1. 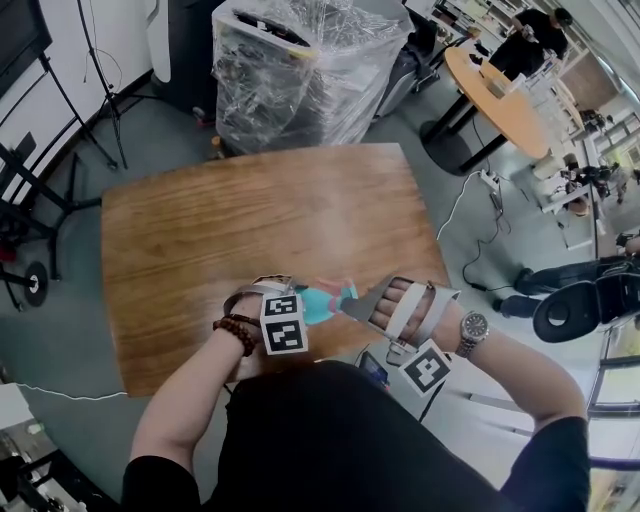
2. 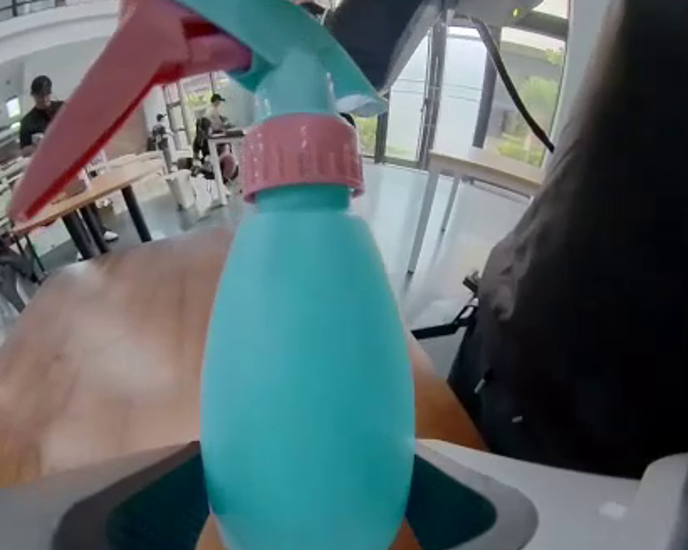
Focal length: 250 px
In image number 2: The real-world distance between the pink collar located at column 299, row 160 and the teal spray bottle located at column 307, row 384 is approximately 7.0 centimetres.
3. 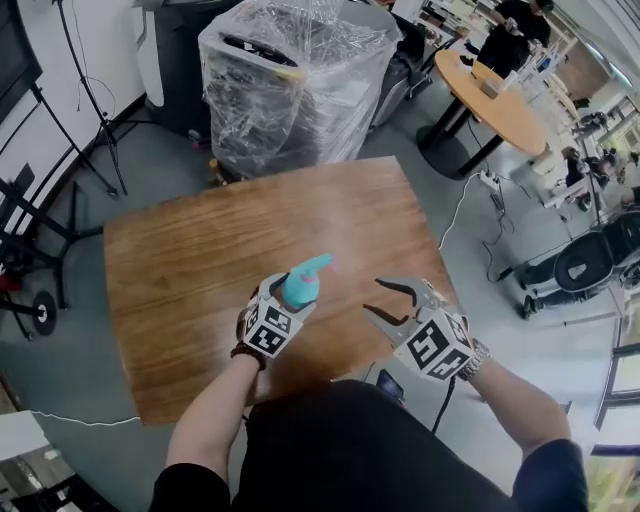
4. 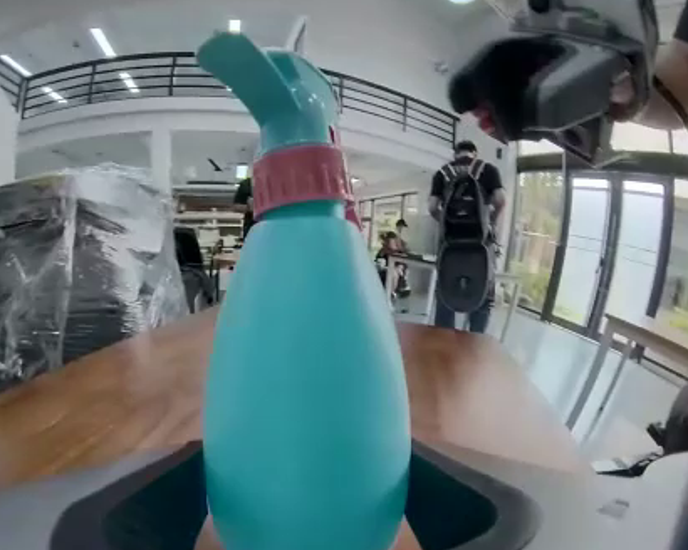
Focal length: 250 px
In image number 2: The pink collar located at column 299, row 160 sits 8.0 centimetres from the camera.
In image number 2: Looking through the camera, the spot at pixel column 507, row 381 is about 17.1 centimetres away.
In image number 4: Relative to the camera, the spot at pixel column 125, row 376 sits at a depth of 20.5 centimetres.
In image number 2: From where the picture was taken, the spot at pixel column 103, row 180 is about 107.6 centimetres away.
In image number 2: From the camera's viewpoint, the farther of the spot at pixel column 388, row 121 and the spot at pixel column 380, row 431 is the spot at pixel column 388, row 121.
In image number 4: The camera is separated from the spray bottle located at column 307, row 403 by 4.8 centimetres.
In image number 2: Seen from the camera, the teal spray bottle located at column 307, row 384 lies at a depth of 6.4 centimetres.
